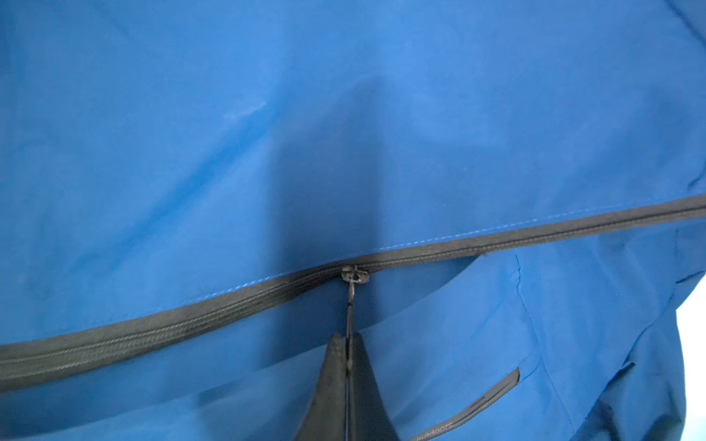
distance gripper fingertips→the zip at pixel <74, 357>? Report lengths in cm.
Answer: approx. 9 centimeters
